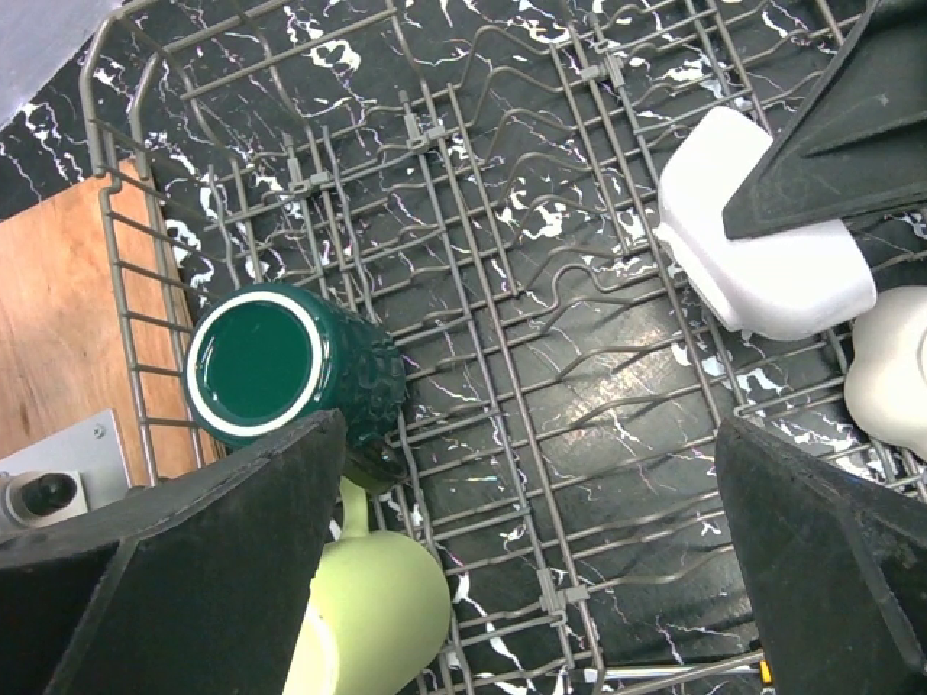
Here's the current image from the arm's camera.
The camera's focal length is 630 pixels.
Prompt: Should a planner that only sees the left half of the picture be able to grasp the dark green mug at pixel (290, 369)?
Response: Yes.

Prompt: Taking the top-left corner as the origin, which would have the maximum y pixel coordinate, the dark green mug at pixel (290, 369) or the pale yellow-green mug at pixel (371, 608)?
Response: The pale yellow-green mug.

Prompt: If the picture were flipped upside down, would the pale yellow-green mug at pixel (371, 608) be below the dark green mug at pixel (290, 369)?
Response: No.

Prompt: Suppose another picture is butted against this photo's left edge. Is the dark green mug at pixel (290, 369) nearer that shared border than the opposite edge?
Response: Yes.

